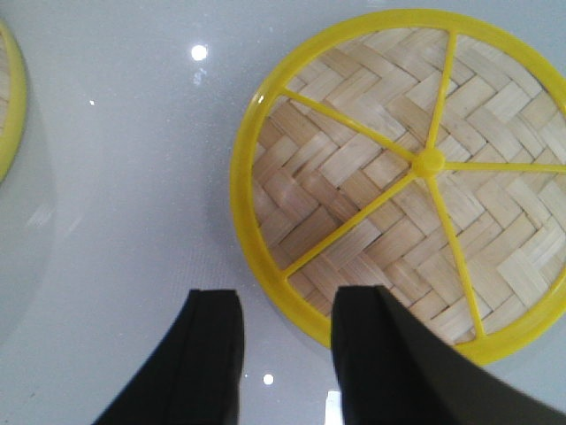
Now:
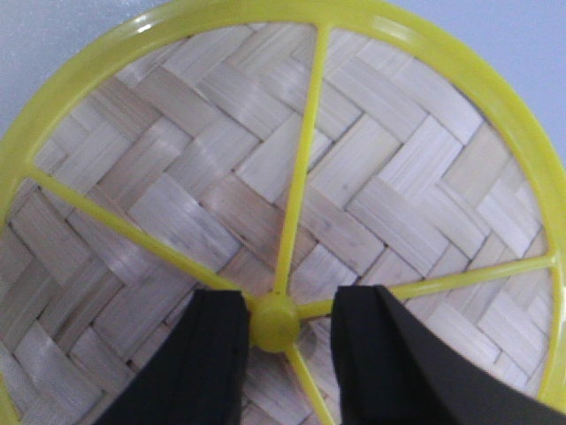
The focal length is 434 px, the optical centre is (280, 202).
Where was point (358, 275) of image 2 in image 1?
[471, 154]
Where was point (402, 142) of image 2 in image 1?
[497, 91]
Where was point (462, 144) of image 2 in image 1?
[531, 98]
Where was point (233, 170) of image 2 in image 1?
[403, 94]
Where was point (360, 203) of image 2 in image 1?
[473, 117]
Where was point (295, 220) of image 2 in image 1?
[438, 119]
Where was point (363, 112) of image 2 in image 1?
[475, 74]
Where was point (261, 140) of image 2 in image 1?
[419, 81]
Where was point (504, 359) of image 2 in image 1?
[553, 220]
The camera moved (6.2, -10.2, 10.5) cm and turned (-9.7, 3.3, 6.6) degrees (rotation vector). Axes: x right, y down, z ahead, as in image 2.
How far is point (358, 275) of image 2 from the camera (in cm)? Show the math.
In image 1: (471, 154)
Lens distortion: small
Corrected for the turn = (471, 154) rotated by (9.7, -3.3, -6.6) degrees = (437, 59)
Parallax in y = 59 - 275 = -216 px
Pixels from centre = 59 - 202 = -143 px
Depth = (focal length × move down - pixels from centre × move ahead) / parallax = (434 × (-10.2) - (-143) × 10.5) / (-216) = (-4426.8 - (-1501.5)) / (-216) = -2925.3 / (-216) = 13.5 cm
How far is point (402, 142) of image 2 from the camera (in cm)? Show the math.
In image 1: (497, 91)
Lens distortion: small
Corrected for the turn = (497, 91) rotated by (9.7, -3.3, -6.6) degrees = (461, -12)
Parallax in y = -12 - 142 = -154 px
Pixels from centre = -12 - 202 = -214 px
Depth = (focal length × move down - pixels from centre × move ahead) / parallax = (434 × (-10.2) - (-214) × 10.5) / (-154) = (-4426.8 - (-2247)) / (-154) = -2179.8 / (-154) = 14.2 cm
